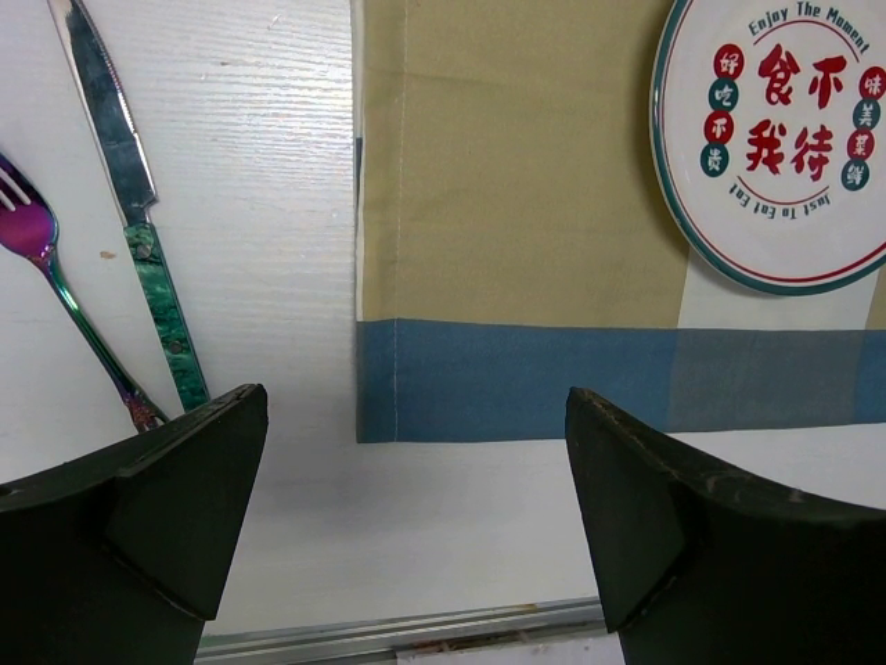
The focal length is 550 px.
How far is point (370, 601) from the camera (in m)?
0.31
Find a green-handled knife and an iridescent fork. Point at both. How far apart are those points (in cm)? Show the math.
Green-handled knife: at (133, 180), depth ≈ 24.3 cm
Iridescent fork: at (43, 248), depth ≈ 24.0 cm
Offset across the image ≈ 5.0 cm
Depth offset = 24.3 - 24.0 = 0.3 cm
Straight-line distance = sqrt(offset across the image^2 + depth offset^2) = sqrt(5.0^2 + 0.3^2) = 5.0 cm
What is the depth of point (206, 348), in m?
0.27
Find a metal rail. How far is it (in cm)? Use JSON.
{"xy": [416, 632], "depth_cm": 32.2}
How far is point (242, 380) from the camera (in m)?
0.27
